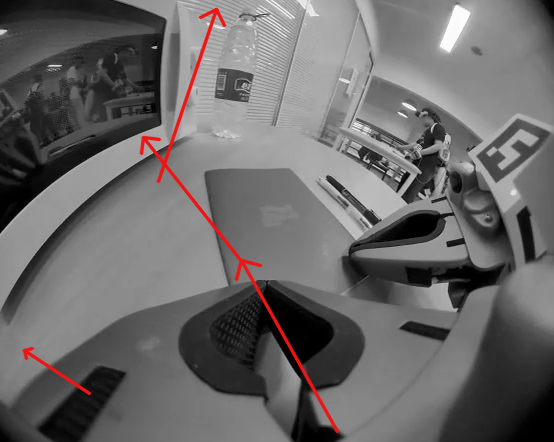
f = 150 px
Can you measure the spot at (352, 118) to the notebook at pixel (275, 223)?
153.4 in
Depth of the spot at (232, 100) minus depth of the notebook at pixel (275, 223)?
4.0 in
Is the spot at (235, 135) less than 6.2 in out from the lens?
no
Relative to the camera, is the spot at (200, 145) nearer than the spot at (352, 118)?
yes
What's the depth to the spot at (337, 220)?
7.9 in
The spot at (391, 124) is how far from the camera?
117.0 in
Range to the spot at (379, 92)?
103.5 in
